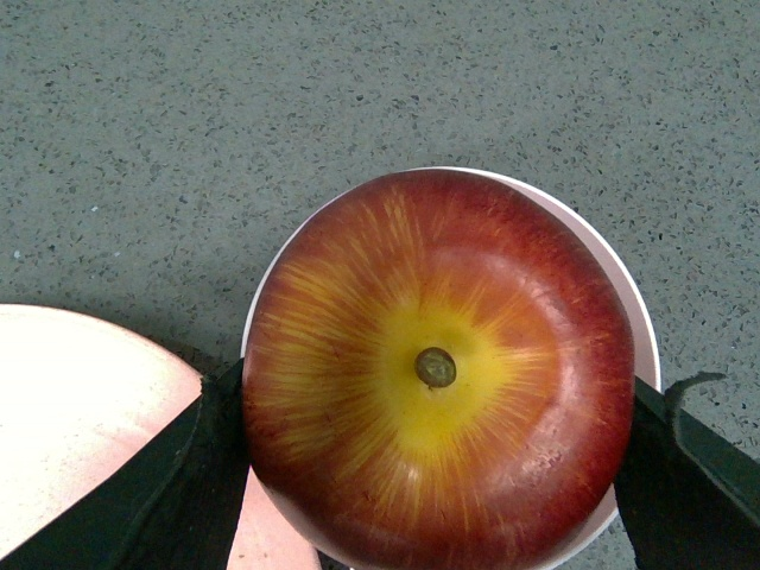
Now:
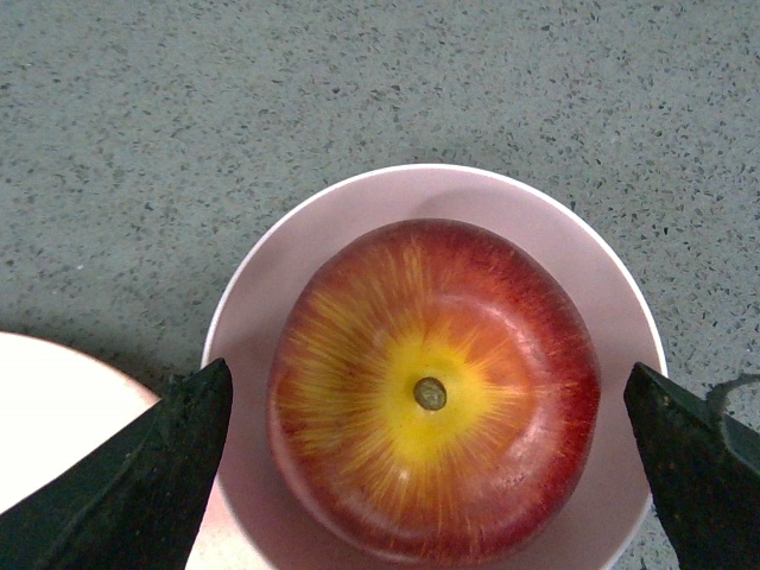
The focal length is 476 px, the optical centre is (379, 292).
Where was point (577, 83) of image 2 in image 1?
[582, 99]
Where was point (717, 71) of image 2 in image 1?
[710, 93]
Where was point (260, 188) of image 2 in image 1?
[288, 185]
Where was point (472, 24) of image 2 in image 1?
[486, 41]
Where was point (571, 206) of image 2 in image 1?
[575, 210]
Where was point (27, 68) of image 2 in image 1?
[71, 67]
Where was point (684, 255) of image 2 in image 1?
[677, 259]
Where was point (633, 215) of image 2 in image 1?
[631, 221]
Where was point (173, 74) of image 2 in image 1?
[208, 77]
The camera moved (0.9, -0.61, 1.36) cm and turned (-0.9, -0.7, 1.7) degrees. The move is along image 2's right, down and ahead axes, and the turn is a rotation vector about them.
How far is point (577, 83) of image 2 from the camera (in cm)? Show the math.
Same point in image 1: (582, 99)
Lens distortion: small
Corrected for the turn = (582, 99) rotated by (0.9, 0.7, -1.7) degrees = (584, 83)
Disparity in x = 584 - 577 = 7 px, too small to triangulate
Depth by eye: about 19.2 cm
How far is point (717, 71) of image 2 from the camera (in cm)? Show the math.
Same point in image 1: (710, 93)
Lens distortion: small
Corrected for the turn = (710, 93) rotated by (0.9, 0.7, -1.7) degrees = (715, 72)
Disparity in x = 715 - 717 = -2 px, too small to triangulate
Depth by eye: about 19.3 cm
